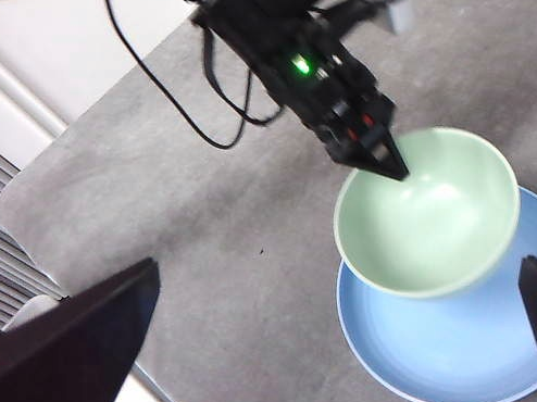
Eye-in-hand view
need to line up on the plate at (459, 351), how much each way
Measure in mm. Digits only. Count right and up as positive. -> (92, -205)
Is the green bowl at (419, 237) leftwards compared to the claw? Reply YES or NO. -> NO.
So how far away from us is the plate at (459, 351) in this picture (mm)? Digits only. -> 377
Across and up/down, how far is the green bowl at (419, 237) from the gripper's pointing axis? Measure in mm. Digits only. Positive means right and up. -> (62, -128)
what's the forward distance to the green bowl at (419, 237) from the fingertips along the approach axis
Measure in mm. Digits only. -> 231
